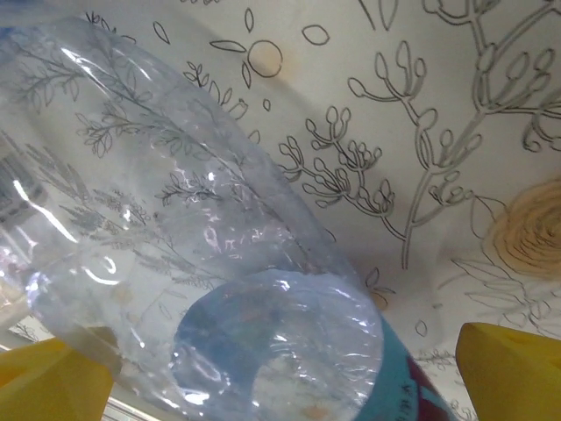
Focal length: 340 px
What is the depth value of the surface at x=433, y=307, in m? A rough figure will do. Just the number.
0.12
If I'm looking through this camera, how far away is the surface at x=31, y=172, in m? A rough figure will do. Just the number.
0.12
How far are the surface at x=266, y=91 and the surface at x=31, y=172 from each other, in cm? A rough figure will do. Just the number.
10
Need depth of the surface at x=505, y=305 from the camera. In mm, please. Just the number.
117
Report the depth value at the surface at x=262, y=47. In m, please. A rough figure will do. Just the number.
0.08
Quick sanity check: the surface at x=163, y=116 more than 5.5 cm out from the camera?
Yes.
